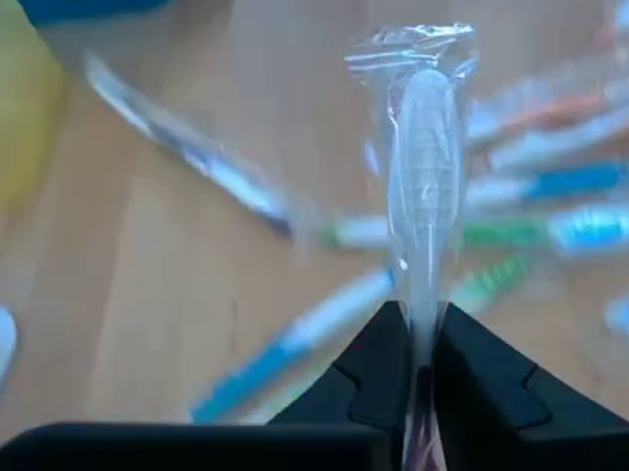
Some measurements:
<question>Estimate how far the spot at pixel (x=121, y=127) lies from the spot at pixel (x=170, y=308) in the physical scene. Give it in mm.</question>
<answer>132 mm.</answer>
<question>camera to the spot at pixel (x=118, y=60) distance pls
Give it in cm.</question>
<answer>36 cm.</answer>
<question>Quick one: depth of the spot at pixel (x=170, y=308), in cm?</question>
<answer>27 cm.</answer>
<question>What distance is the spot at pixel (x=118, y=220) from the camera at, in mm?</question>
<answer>304 mm.</answer>
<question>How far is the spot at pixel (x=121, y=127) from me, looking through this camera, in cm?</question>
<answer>33 cm.</answer>
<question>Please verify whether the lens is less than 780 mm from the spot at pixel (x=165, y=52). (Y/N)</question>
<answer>Y.</answer>
